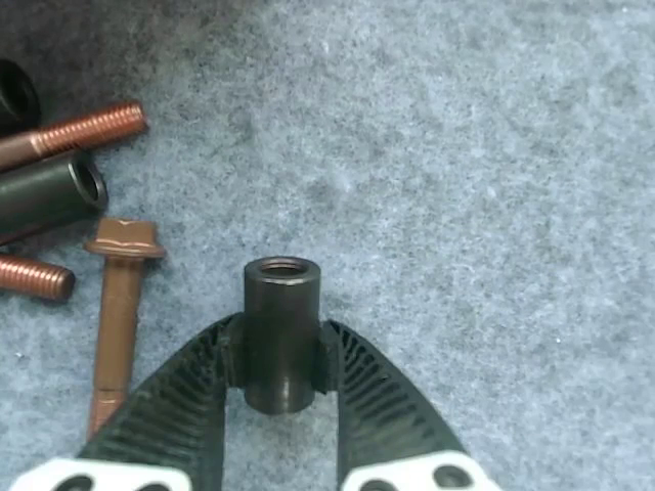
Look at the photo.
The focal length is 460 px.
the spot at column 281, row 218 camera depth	5 in
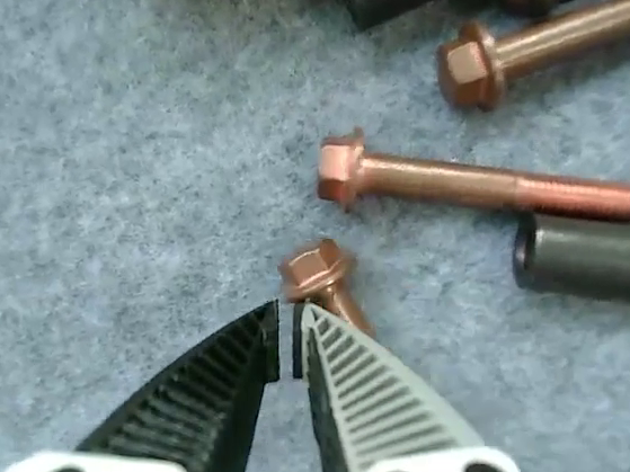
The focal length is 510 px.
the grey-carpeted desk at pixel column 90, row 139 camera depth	5 in
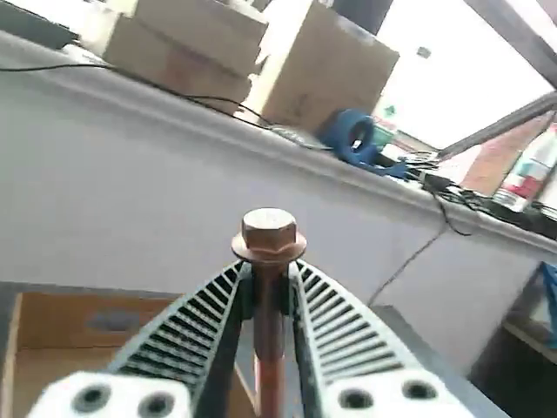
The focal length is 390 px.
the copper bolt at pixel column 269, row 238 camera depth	5 in
